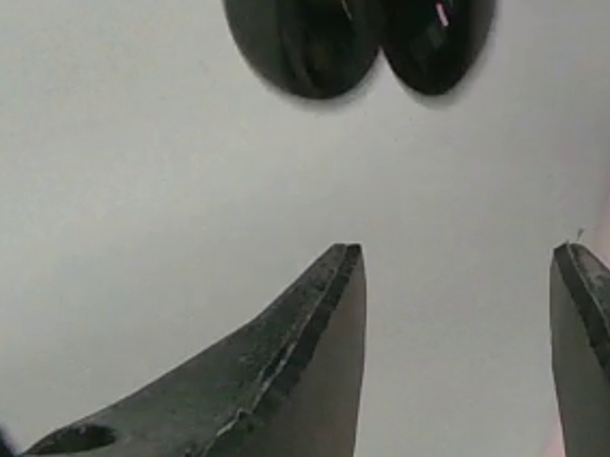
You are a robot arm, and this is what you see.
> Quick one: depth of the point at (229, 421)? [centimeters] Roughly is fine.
8 centimeters
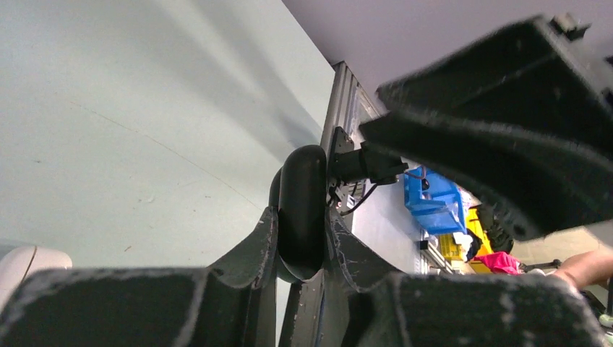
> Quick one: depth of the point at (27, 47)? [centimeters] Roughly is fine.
28 centimeters
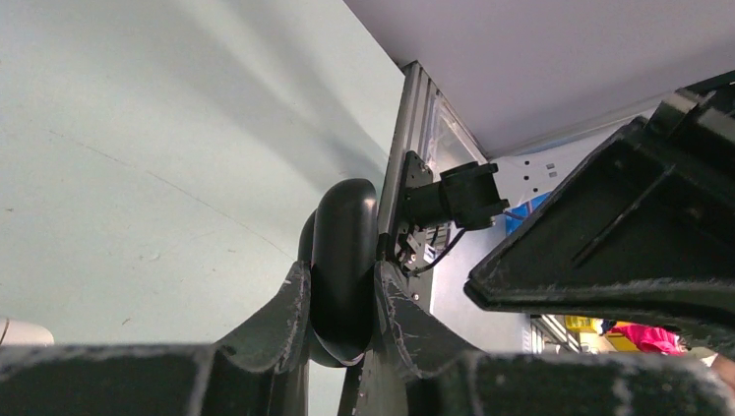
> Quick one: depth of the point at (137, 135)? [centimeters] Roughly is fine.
35 centimeters
